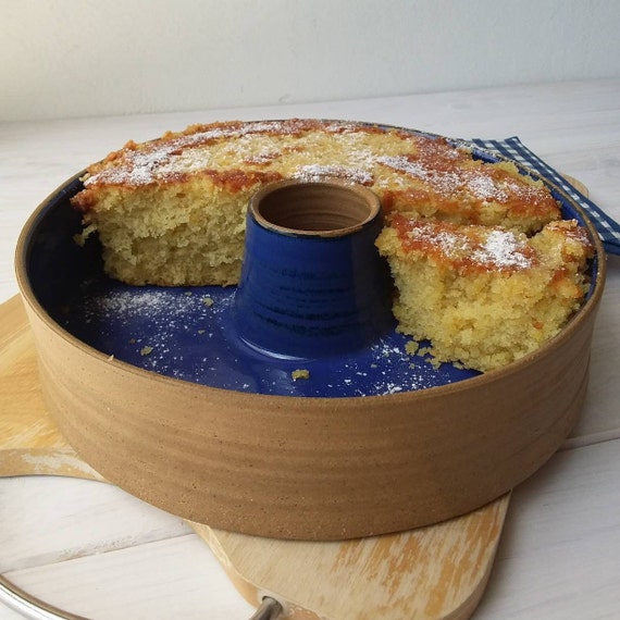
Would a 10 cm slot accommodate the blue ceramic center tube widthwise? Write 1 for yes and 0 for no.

1

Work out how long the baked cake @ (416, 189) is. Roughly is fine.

25 cm.

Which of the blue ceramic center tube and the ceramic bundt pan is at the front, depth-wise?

The ceramic bundt pan.

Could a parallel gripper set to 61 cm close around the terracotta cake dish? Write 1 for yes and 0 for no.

1

